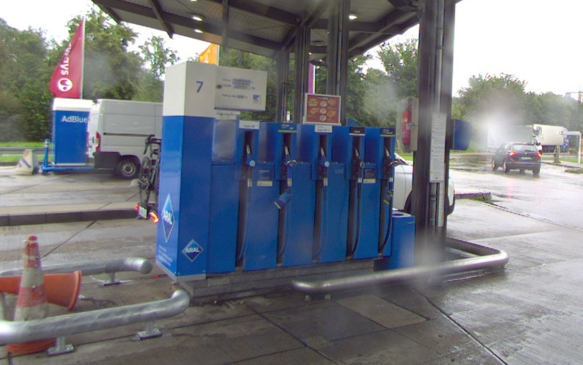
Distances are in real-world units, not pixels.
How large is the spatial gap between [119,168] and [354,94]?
37.6 meters

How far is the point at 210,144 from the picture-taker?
4.93m

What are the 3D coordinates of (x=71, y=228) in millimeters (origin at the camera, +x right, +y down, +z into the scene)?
(-3193, 626, 8286)

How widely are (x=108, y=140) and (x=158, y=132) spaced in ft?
44.6

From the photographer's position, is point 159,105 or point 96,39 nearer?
point 159,105

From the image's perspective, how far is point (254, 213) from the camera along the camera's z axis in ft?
16.6

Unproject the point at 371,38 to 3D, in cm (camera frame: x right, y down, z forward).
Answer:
(353, -609, 2321)

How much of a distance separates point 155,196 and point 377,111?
177 ft

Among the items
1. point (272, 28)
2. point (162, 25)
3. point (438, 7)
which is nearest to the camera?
point (438, 7)

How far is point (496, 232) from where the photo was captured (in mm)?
8122

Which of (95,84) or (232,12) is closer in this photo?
(232,12)

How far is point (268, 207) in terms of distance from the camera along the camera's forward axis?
512cm

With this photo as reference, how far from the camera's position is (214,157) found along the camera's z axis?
4841 mm

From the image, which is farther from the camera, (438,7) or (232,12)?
(232,12)

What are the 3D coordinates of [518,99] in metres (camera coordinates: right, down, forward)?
(32.50, -11.38, 74.26)

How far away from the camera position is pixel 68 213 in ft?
30.3

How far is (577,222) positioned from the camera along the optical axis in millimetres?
9286

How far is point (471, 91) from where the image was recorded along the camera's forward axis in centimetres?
7083

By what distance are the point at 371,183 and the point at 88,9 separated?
4180 cm

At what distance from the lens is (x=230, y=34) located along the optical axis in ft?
73.0

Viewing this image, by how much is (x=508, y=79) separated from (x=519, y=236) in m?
74.6

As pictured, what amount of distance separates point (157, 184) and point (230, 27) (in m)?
18.5

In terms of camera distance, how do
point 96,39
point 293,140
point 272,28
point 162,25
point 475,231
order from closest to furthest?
1. point 293,140
2. point 475,231
3. point 272,28
4. point 162,25
5. point 96,39
